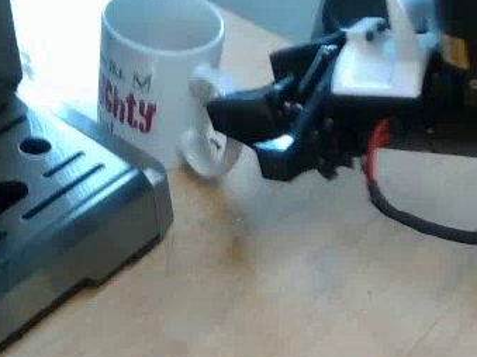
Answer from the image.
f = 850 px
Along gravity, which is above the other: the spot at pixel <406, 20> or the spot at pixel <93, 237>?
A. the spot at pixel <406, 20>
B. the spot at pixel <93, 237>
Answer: A. the spot at pixel <406, 20>
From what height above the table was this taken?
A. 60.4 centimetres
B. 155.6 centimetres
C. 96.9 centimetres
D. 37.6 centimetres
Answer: D. 37.6 centimetres
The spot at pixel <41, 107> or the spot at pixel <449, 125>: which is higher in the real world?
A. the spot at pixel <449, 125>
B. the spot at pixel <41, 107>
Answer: A. the spot at pixel <449, 125>
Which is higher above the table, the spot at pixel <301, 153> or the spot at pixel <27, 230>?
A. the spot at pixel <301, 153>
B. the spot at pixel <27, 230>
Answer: A. the spot at pixel <301, 153>
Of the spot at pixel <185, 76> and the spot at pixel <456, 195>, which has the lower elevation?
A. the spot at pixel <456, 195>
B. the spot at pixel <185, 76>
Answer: A. the spot at pixel <456, 195>
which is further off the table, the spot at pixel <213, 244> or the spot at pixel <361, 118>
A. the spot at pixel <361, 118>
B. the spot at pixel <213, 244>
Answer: A. the spot at pixel <361, 118>
